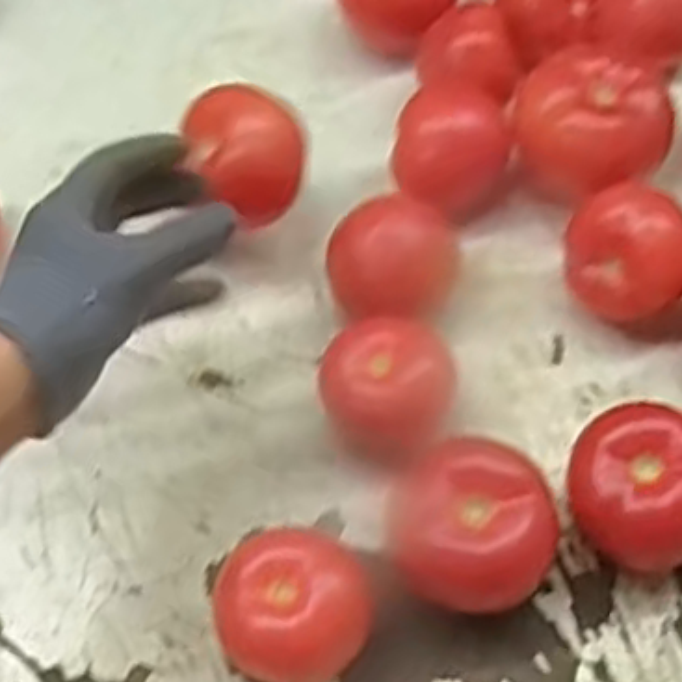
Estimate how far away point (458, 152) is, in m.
0.592
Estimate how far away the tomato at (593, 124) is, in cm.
61.3
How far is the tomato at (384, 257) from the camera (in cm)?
58.5
